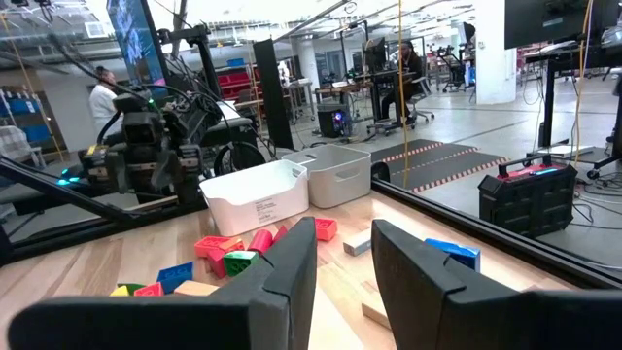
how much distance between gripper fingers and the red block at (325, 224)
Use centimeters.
40.3
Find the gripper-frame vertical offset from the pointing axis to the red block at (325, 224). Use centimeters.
down: 19.3
